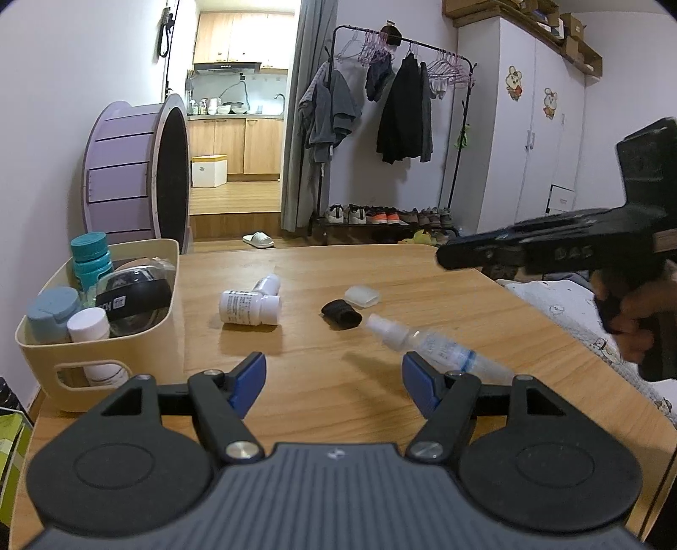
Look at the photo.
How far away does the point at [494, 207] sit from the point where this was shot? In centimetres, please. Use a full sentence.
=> In camera coordinates, the point at [494, 207] has a depth of 198.1 centimetres.
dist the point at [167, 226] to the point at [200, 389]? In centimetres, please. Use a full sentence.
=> The actual distance between the point at [167, 226] and the point at [200, 389] is close to 169.9 centimetres.
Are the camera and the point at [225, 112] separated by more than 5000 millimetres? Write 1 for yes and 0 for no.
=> 0
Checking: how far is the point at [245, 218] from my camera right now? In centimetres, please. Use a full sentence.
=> The range from the camera to the point at [245, 218] is 208.3 centimetres.
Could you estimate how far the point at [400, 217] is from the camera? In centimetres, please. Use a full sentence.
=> The point at [400, 217] lies at roughly 208.5 centimetres from the camera.
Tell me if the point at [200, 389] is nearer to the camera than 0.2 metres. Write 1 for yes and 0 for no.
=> 1
